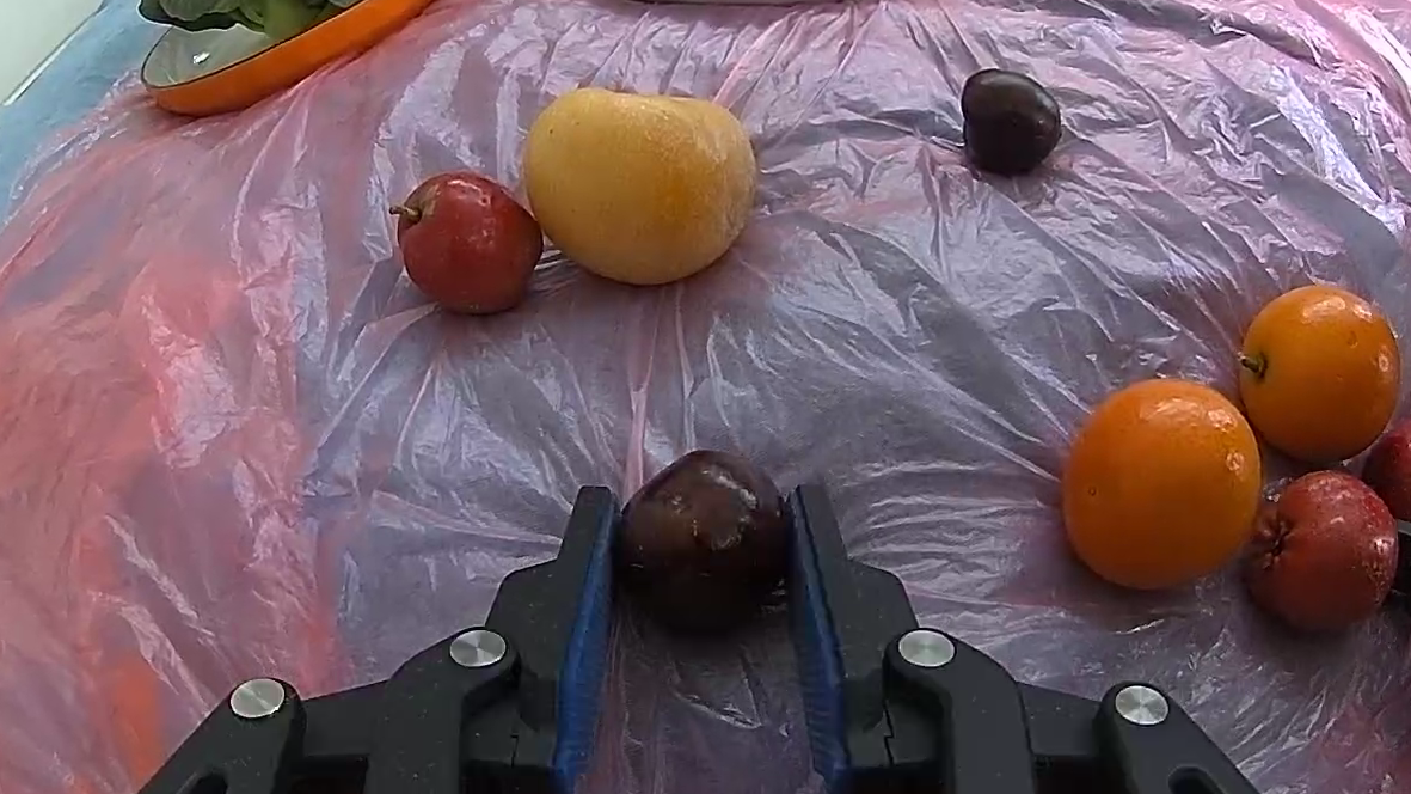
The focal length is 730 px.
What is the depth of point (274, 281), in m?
0.161
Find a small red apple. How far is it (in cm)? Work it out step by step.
Pixel: (471, 244)
Opposite edges: (418, 290), (517, 200)
Apparent span = sqrt((517 - 418)**2 + (290 - 200)**2) = 134 px
Physical span ~ 3.0 cm
Depth = focal length * physical span / apparent span = 730 * 3.0 / 134 = 16.3 cm
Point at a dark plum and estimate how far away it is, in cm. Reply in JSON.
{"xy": [706, 539], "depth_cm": 10.4}
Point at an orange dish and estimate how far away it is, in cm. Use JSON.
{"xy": [310, 41], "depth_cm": 24.1}
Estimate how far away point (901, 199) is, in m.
0.172
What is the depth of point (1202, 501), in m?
0.098
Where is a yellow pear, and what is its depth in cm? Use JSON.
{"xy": [640, 184], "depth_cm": 15.0}
